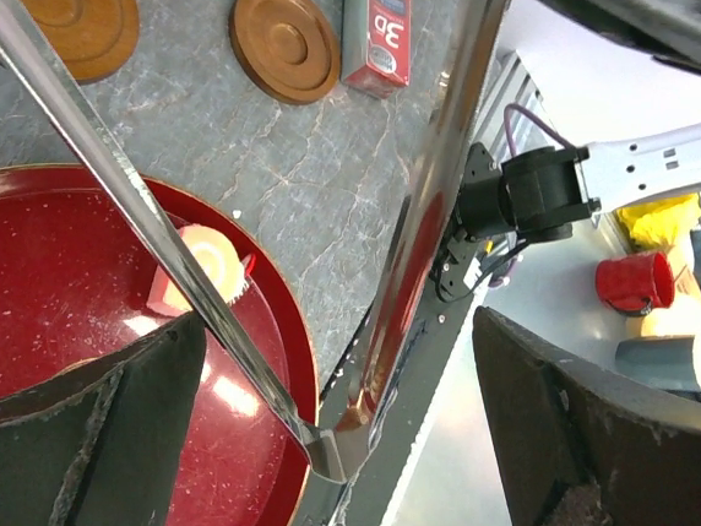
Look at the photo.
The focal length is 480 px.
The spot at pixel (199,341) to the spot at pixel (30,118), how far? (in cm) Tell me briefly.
My estimate is 24 cm.
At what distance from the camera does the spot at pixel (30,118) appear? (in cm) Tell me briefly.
Roughly 29 cm from the viewpoint.
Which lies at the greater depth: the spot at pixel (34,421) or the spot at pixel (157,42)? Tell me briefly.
It's the spot at pixel (157,42).
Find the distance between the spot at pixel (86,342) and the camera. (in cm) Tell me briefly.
It's about 29 cm away.
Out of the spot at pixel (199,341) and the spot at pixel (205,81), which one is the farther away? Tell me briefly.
That would be the spot at pixel (205,81).
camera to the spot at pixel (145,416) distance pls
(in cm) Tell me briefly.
I'd say 10 cm.
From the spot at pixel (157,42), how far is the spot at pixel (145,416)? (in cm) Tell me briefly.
33 cm or so.
